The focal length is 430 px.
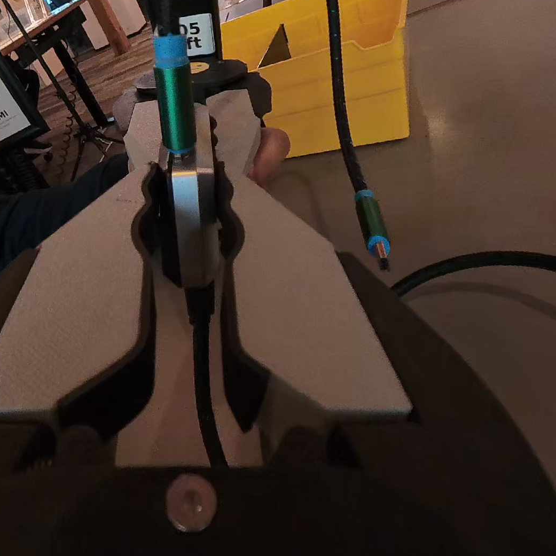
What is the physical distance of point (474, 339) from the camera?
0.258 metres

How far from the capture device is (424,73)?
18.33 inches

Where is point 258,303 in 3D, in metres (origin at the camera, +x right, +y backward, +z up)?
(-0.005, -0.085, -0.004)

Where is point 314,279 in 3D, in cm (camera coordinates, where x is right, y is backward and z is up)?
(0.6, -9.2, 0.1)

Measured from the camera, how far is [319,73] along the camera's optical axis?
0.349 meters

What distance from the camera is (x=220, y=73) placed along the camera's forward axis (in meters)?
0.249

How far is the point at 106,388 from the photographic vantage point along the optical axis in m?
0.067

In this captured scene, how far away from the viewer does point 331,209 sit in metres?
0.361

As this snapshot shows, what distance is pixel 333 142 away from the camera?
0.406 m

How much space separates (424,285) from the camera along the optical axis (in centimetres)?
28.7

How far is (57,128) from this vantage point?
3.214m

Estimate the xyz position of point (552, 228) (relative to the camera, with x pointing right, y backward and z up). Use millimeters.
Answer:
(156, -291, 35)
